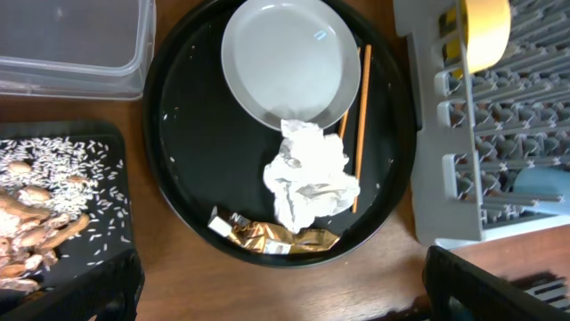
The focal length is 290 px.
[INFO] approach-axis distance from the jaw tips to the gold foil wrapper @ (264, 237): 20 centimeters.
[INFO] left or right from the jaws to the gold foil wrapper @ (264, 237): Left.
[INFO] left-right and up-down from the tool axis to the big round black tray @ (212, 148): Left by 9 centimeters; down by 7 centimeters.
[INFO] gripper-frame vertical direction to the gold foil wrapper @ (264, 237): Down.
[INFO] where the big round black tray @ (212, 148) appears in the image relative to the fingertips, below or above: Above.
